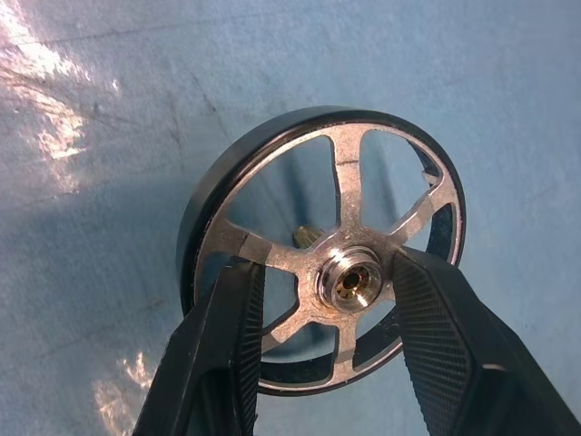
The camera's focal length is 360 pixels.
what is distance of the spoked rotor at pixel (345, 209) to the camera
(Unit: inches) About 3.6 in.
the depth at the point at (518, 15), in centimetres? About 21.2 cm.
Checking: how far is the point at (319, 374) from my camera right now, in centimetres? About 10.8 cm.
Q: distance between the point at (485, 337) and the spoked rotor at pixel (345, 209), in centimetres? About 4.2 cm.
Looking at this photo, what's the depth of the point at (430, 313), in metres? About 0.074 m.
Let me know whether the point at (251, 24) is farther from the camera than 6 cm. Yep.
